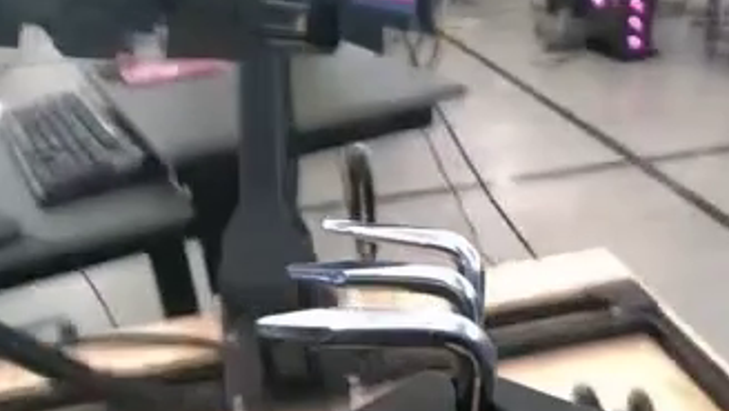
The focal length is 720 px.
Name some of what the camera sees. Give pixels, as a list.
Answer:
- fork (396, 329)

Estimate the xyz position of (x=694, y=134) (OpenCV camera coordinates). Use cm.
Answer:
(171.5, -36.5, 373.0)

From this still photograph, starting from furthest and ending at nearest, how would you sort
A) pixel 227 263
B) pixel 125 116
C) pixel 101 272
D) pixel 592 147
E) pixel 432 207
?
pixel 592 147
pixel 432 207
pixel 125 116
pixel 101 272
pixel 227 263

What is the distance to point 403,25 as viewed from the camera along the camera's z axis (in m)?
0.874

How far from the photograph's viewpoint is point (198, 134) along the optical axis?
977 millimetres

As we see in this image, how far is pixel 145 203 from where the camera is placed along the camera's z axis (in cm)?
96.9

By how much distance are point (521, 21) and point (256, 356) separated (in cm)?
572.6

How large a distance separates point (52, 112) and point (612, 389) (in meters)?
1.035

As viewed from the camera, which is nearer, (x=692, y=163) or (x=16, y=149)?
(x=16, y=149)

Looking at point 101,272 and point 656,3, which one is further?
point 656,3

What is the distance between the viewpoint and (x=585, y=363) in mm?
685

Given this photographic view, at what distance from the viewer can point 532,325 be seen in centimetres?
73.4

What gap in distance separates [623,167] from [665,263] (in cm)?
93.4

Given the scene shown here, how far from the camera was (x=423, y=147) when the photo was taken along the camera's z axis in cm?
378.9

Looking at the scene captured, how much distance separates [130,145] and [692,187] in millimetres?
2743

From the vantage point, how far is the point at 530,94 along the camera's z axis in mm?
4518

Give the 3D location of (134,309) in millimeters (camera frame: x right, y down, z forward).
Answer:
(-302, 139, 952)

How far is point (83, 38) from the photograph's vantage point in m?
0.240
